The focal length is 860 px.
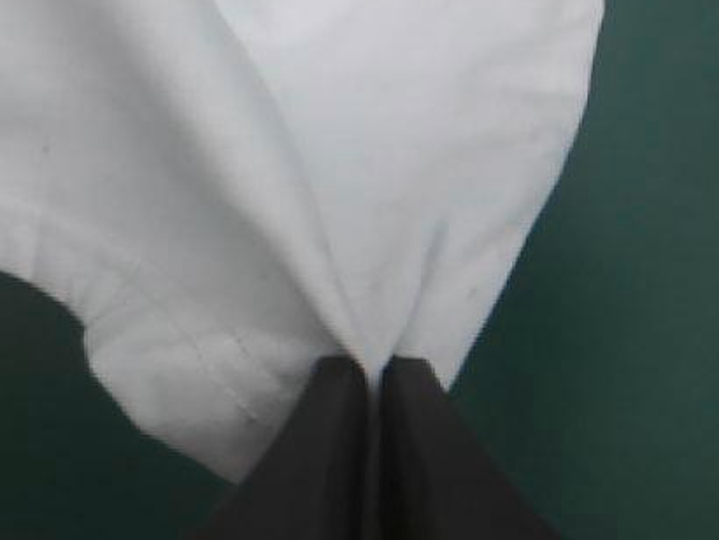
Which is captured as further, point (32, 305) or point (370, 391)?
point (32, 305)

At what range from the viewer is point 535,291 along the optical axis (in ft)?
0.83

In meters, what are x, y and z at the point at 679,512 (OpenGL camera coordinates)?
(0.090, -0.068, -0.252)

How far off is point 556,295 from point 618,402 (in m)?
0.04

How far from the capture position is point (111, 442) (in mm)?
275

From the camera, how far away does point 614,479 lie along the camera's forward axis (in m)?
0.25

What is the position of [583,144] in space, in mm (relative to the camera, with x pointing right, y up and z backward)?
(64, 36, -247)

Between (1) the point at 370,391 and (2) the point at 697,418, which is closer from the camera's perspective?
(1) the point at 370,391

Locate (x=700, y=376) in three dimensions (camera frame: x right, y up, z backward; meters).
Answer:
(0.096, -0.029, -0.248)

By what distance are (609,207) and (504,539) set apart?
0.18 meters

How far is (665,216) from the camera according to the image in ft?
0.81

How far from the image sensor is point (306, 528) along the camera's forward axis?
0.261 feet

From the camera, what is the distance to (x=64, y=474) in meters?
0.28

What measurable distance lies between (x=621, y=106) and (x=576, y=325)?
6.4cm

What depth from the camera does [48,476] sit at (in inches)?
10.96

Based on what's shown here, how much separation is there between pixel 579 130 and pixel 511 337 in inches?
2.48

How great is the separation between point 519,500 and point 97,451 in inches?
8.47

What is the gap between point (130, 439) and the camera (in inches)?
10.77

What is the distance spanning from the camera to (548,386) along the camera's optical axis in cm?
25.4

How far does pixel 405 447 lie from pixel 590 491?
6.94 inches
